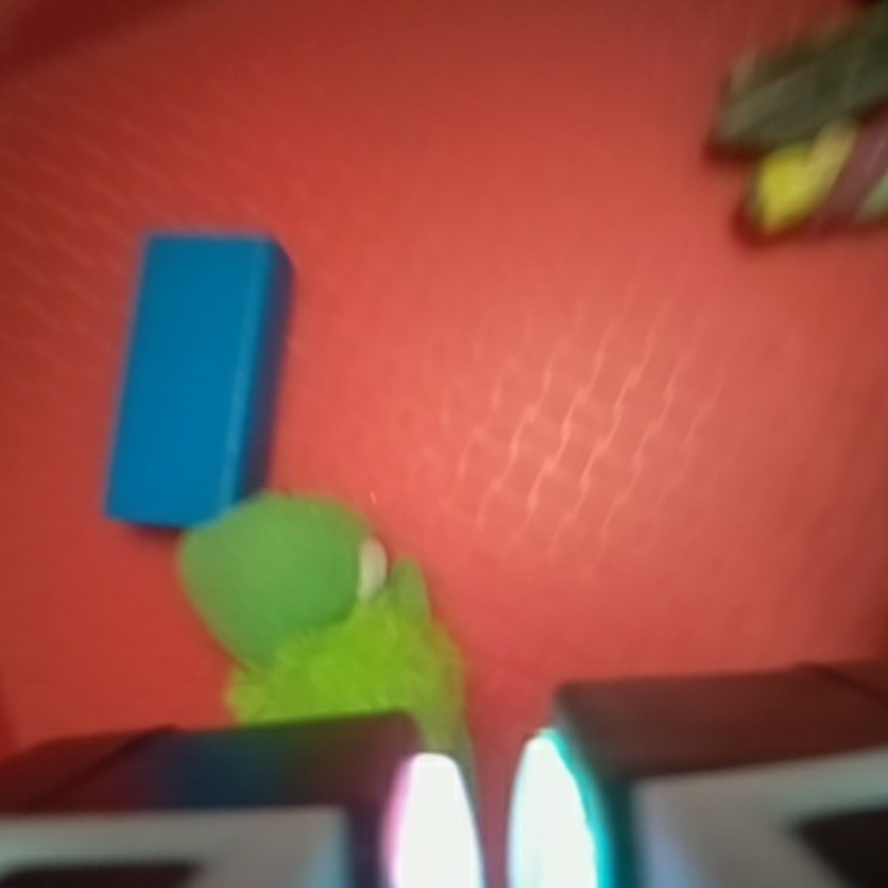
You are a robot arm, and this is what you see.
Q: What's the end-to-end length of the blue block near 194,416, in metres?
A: 0.061
